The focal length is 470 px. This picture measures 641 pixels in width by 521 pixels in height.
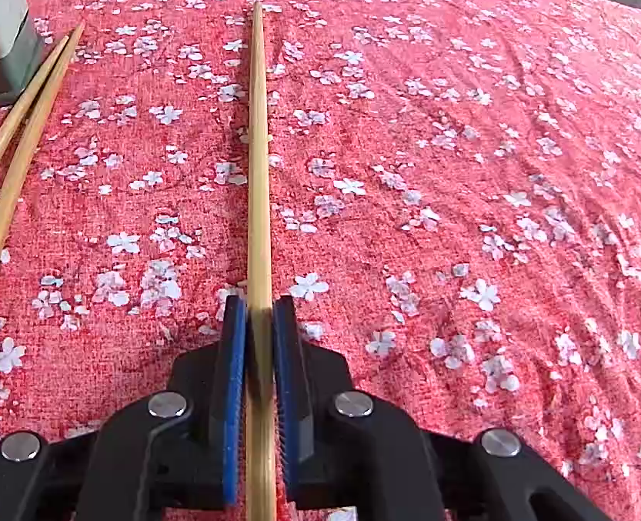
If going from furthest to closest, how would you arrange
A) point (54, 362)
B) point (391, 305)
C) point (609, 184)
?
point (609, 184) > point (391, 305) > point (54, 362)

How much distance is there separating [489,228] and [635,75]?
22.0 centimetres

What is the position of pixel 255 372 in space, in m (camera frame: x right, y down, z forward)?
(-0.016, 0.029, 0.119)

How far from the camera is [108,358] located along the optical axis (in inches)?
4.69

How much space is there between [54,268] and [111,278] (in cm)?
2.0

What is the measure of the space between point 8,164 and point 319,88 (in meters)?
0.132

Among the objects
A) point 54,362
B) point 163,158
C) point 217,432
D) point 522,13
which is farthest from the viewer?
point 522,13

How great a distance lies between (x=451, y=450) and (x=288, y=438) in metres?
0.029

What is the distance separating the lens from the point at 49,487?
6.3cm

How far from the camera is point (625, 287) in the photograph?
0.154 m

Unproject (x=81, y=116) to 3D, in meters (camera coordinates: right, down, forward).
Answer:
(-0.096, -0.056, 0.167)

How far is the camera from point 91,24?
0.672 feet

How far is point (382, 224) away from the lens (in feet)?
0.515

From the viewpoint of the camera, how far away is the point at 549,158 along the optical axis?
0.190 m

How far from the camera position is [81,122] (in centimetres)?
16.5

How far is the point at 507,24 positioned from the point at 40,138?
27.4cm

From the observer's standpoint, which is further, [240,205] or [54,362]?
[240,205]

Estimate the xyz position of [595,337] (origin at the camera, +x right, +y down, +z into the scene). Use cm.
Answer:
(9.3, 2.8, 14.0)

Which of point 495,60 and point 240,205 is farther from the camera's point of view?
point 495,60

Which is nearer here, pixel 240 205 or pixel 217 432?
pixel 217 432

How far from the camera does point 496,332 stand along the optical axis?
5.43 inches

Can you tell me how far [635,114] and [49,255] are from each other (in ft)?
0.989

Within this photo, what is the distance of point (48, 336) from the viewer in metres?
0.119
